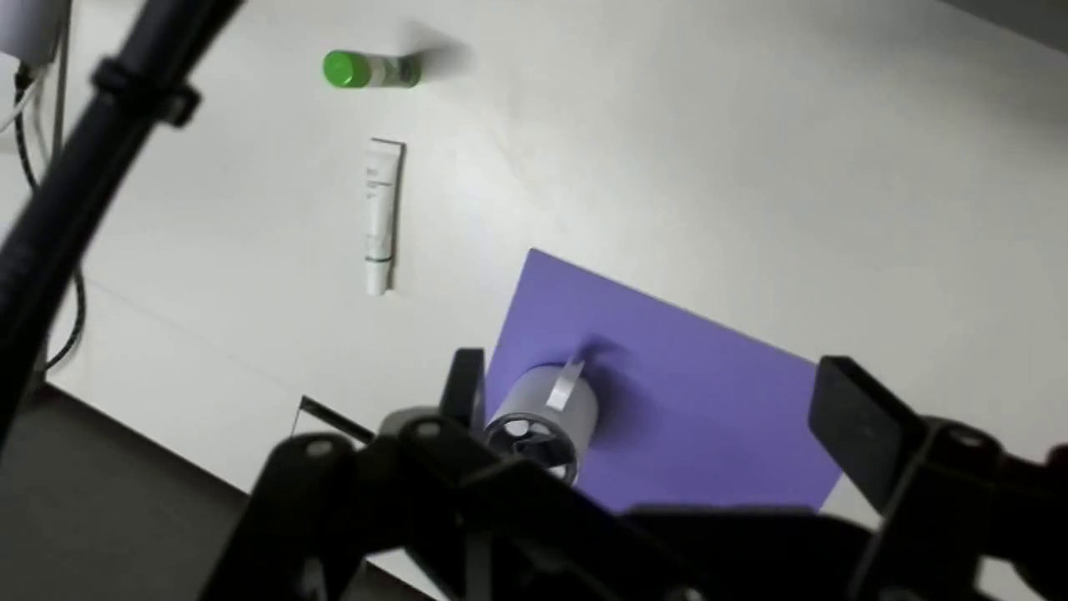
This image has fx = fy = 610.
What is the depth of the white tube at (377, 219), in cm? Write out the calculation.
Actual span ≈ 14.3 cm
Edges: (370, 295), (385, 141)
Span in pixels = sqrt((385 - 370)^2 + (295 - 141)^2) = 155 px
Distance from the camera = focal length * actual span / span in pixels = 610 * 14.3 / 155 = 56.3 cm
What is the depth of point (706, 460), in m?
0.565
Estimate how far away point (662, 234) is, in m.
0.510
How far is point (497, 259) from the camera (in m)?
0.556
